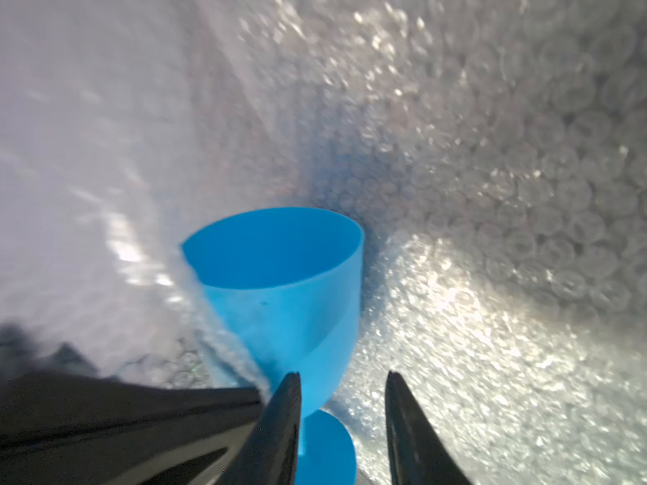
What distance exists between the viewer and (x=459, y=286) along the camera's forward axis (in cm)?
12.1

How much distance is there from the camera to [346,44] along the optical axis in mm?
123

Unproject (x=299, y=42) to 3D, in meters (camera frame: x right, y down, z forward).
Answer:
(-0.012, -0.097, 0.140)

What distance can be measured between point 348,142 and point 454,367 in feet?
0.39

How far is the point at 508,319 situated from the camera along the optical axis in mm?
111

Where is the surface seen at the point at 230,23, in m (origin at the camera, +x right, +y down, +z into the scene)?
(-0.058, -0.128, 0.171)

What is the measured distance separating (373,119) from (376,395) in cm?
16.1

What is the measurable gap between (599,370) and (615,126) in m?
0.08

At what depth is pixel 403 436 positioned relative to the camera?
2.91 inches

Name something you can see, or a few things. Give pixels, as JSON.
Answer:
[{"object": "sky blue wine glass", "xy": [286, 277]}]

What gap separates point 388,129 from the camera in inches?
4.77

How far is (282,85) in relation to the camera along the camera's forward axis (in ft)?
0.52

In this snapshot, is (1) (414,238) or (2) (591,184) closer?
(2) (591,184)

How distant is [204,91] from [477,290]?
0.745 feet

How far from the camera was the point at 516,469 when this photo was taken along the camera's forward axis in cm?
12.9

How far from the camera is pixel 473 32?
90mm

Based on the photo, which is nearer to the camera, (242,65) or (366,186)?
(366,186)

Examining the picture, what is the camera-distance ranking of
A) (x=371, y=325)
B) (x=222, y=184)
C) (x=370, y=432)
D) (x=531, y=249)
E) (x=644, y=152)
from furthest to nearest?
(x=222, y=184), (x=370, y=432), (x=371, y=325), (x=531, y=249), (x=644, y=152)
